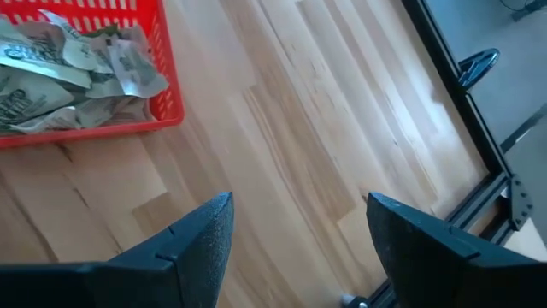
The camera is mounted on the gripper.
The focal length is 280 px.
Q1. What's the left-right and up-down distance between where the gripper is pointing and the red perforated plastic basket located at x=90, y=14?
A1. Left 16.1 centimeters, up 8.4 centimeters

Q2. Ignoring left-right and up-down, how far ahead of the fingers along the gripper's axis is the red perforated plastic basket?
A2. 14.8 centimeters

